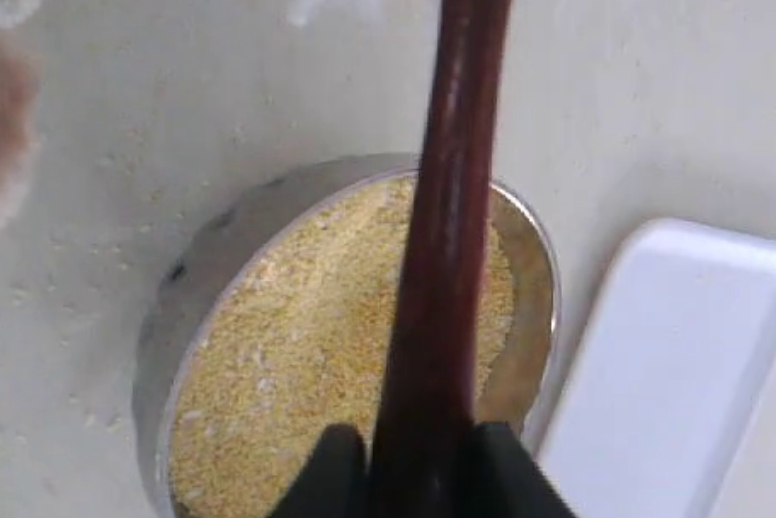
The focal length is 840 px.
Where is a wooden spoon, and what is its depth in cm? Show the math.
Position in the image: (426, 409)
Edges: (403, 264), (481, 273)
Span in the image = √((481 − 403)² + (273 − 264)²) = 79 px
True span ≈ 1.1 cm
Distance = focal length × true span / span in the image = 840 × 1.1 / 79 = 11.7 cm
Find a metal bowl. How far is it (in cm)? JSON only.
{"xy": [222, 254], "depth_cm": 20.4}
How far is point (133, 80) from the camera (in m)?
0.227
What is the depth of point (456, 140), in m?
0.111
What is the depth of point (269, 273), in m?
0.216
